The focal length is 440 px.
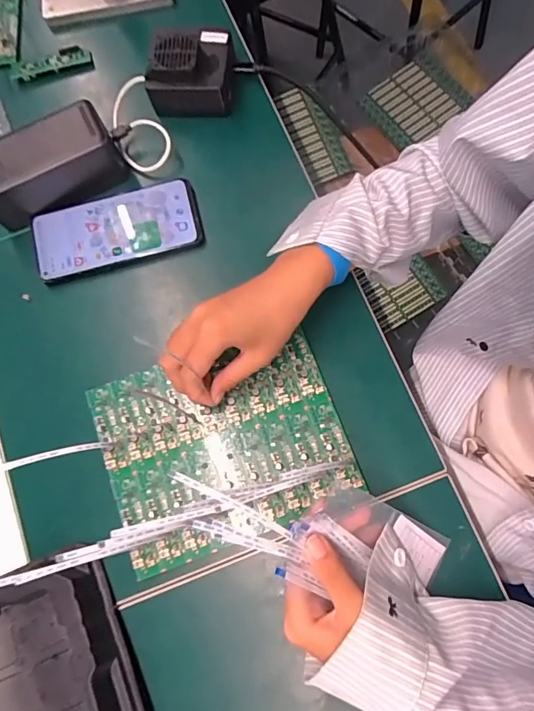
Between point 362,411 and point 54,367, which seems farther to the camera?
point 54,367

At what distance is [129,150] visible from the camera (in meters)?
0.487

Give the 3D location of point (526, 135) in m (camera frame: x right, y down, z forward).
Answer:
(0.164, -0.136, 0.289)

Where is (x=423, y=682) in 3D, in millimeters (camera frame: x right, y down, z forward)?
(93, 196, 238)

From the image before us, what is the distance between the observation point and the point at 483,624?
27.9cm

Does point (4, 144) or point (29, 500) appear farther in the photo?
point (4, 144)

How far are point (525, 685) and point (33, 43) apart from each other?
0.758 metres

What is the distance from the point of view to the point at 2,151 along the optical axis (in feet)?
1.409

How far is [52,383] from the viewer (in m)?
0.426

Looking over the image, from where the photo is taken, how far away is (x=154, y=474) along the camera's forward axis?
36.8 cm

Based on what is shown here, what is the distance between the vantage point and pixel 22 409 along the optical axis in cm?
41.3

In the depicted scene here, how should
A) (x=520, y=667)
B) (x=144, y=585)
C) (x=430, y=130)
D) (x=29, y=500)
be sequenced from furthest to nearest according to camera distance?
(x=430, y=130), (x=29, y=500), (x=144, y=585), (x=520, y=667)

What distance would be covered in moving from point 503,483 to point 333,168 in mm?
643

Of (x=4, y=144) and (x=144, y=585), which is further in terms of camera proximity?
(x=4, y=144)

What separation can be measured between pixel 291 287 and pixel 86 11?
1.343 feet

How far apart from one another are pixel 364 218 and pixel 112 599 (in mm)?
358

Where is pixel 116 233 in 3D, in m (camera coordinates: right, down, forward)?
(-0.140, -0.110, 0.440)

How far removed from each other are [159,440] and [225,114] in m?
0.324

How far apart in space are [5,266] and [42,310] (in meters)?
0.060

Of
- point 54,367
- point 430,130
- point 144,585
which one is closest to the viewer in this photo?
point 144,585

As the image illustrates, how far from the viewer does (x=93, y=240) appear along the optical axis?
44.1 centimetres

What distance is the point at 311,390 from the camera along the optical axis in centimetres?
37.4

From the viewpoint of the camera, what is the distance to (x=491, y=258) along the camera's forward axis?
13.24 inches
